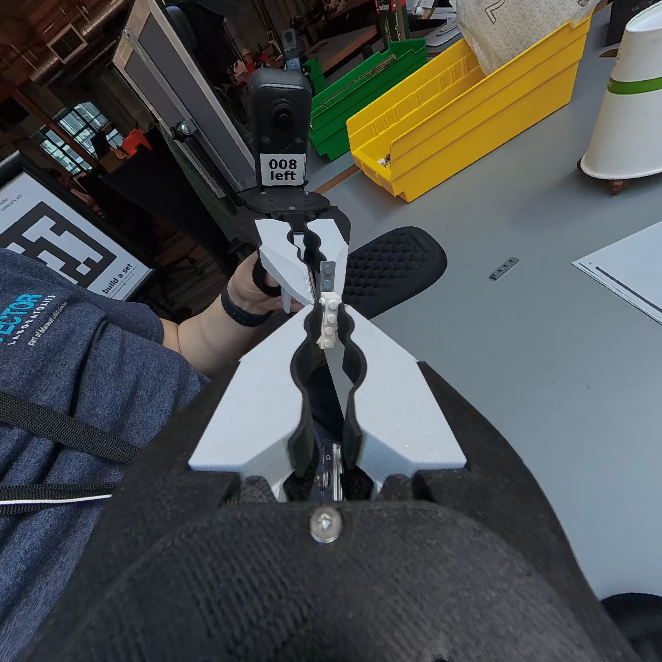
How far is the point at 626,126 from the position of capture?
0.253 metres

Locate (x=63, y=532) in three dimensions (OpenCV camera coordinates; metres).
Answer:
(-0.154, 0.116, 0.159)

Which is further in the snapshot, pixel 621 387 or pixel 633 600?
pixel 621 387

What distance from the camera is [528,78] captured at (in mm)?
367

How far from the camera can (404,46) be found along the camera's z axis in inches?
25.31

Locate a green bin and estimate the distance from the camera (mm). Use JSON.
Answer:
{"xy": [358, 89], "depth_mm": 596}

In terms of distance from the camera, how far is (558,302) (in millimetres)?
255

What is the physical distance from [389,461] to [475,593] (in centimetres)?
2.6

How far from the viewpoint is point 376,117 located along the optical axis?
0.526 metres

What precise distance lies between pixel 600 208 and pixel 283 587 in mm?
414

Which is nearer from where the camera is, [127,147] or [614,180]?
[614,180]

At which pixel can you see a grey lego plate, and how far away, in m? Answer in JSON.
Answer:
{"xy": [328, 274], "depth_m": 0.153}

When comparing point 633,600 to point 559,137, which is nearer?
point 633,600

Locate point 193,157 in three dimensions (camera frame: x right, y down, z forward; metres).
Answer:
(-0.332, -0.420, 0.671)

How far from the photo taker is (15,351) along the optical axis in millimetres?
197

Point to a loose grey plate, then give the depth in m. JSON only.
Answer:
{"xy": [504, 268], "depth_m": 0.300}

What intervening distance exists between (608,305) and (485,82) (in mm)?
322

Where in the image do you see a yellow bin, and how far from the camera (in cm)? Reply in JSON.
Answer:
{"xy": [465, 118], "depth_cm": 38.1}

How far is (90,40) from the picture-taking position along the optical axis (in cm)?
466.2

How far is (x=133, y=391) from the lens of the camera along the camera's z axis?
23.1 centimetres

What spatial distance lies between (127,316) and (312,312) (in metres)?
0.309

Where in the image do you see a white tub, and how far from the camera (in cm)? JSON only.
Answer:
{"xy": [630, 108], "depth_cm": 24.5}
